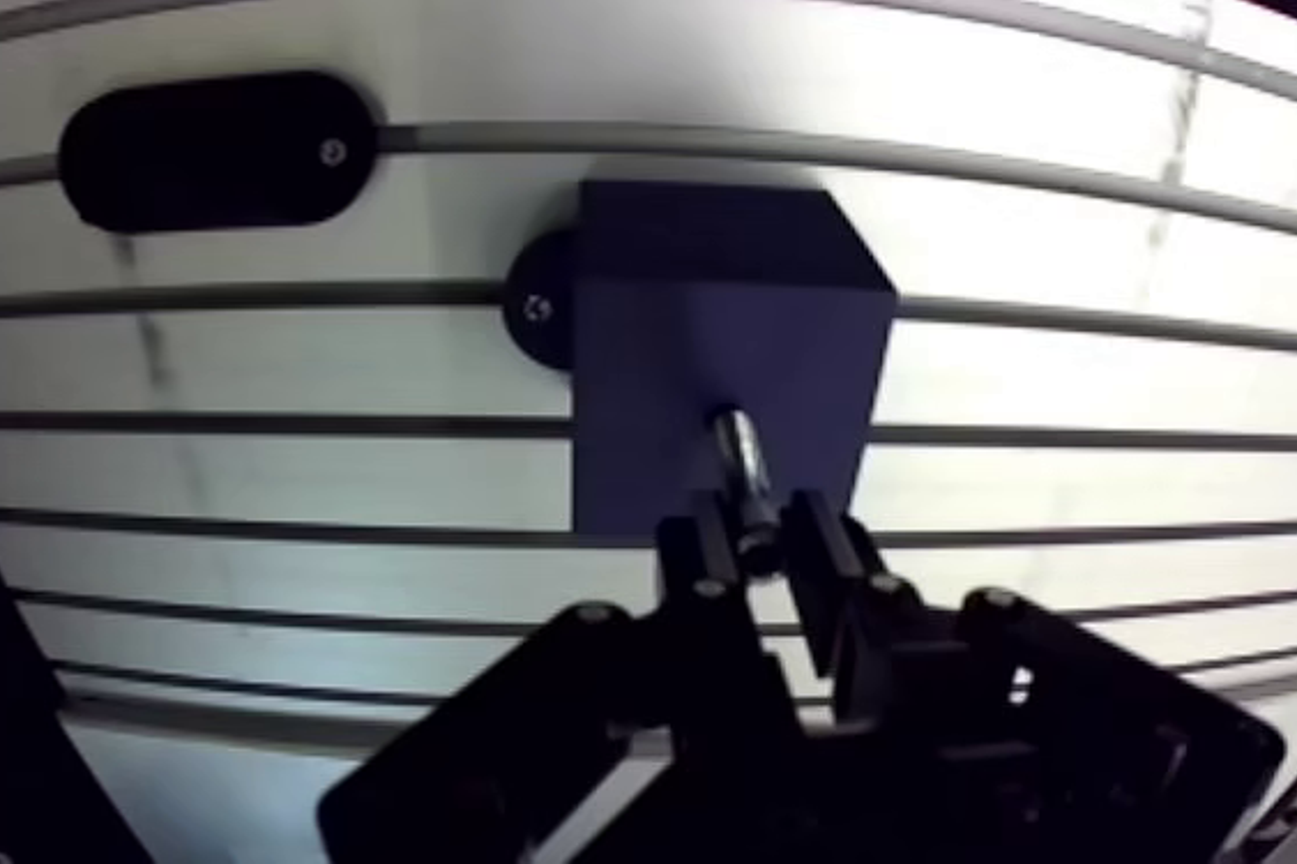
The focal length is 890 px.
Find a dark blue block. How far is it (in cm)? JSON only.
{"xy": [733, 286], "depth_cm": 19.2}
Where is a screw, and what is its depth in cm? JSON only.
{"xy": [335, 153], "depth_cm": 23.2}
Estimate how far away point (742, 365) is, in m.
0.203
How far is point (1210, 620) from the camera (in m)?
0.372
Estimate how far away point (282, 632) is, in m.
0.358
